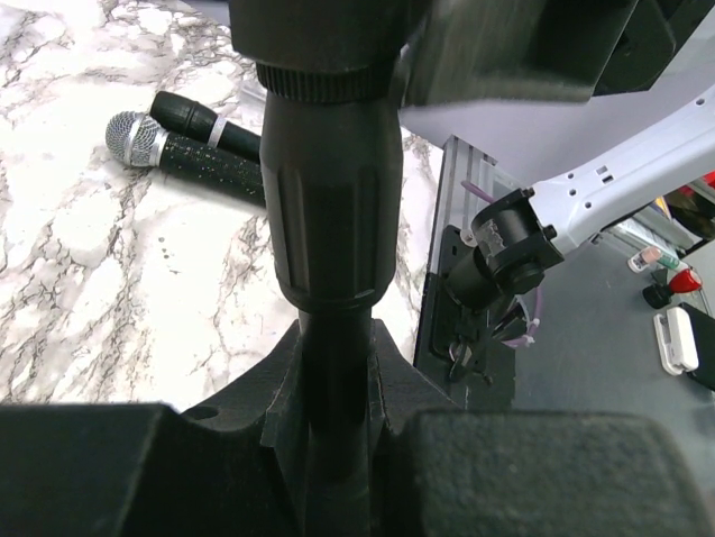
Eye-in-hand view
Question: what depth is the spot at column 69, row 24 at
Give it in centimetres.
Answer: 49.6 cm.

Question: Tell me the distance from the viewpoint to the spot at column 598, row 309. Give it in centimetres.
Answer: The depth is 65.3 cm.

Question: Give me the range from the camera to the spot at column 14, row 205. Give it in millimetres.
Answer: 364 mm from the camera.

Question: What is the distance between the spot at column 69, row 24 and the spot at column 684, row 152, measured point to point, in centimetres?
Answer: Somewhere around 63.4 cm.

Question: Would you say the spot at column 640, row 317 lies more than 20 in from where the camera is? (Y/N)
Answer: Y

